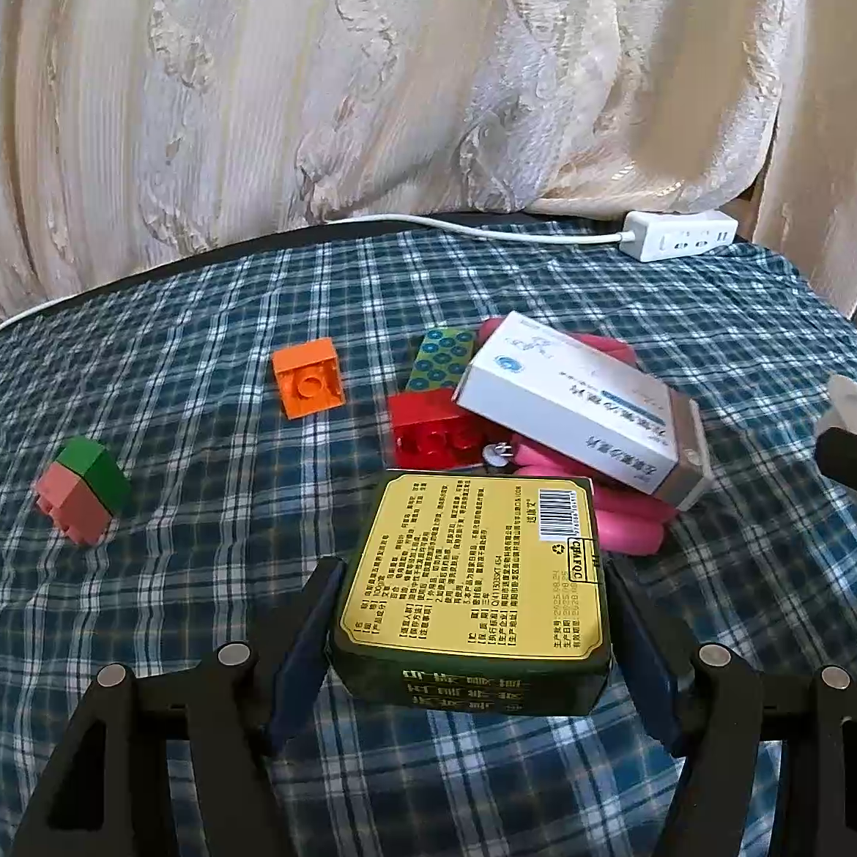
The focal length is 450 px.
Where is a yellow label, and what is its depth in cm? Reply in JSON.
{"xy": [469, 565], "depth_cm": 10.8}
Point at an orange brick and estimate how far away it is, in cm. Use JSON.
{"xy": [306, 370], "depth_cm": 20.7}
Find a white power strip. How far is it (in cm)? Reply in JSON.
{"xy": [660, 234], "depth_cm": 37.3}
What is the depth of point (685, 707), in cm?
6.3
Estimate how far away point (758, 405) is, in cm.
24.6
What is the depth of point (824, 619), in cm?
14.8
